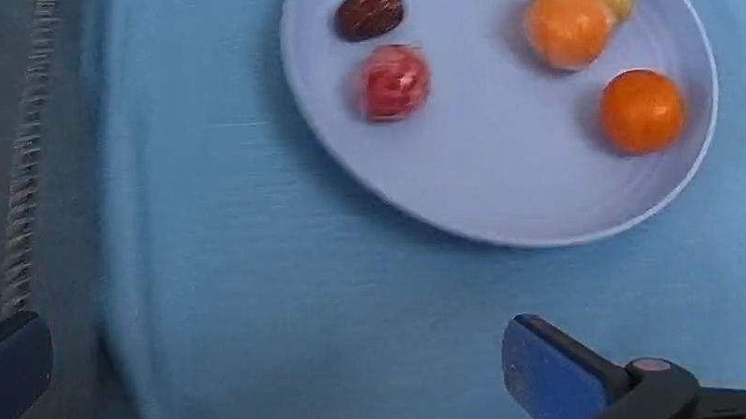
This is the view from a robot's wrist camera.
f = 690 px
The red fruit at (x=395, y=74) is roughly 3 cm across.
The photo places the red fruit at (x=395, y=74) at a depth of 28 cm.
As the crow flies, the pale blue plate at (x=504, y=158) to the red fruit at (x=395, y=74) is 6 cm.
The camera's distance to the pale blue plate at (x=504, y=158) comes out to 28 cm.
